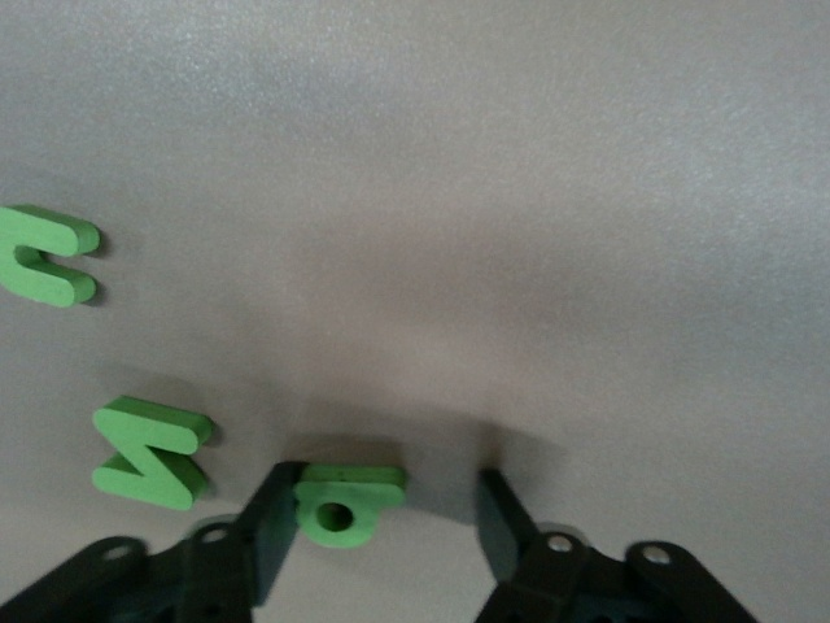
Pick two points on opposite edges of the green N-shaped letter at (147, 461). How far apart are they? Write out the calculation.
Actual size ≈ 3.0 cm
Endpoints: (138, 499), (161, 405)
Size in pixels = √((161 − 138)² + (499 − 405)²) = 97 px
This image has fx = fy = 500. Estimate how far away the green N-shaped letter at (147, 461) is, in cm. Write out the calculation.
Depth = focal length × actual size ÷ size in pixels = 500 × 3.0 ÷ 97 = 15.5 cm
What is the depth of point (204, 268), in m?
0.14
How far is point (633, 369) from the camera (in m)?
0.14
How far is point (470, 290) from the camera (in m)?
0.13
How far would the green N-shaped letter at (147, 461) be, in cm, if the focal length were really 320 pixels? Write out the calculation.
Depth = focal length × actual size ÷ size in pixels = 320 × 3.0 ÷ 97 = 9.9 cm
